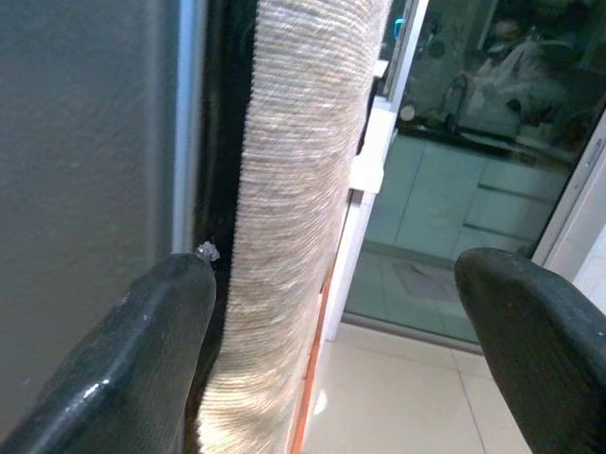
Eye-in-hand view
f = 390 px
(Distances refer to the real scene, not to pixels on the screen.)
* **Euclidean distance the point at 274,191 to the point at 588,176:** 120.5 cm
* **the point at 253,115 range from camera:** 10.0 cm
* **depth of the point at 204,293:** 8.8 cm
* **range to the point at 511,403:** 8.1 cm
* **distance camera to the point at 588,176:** 103.6 cm
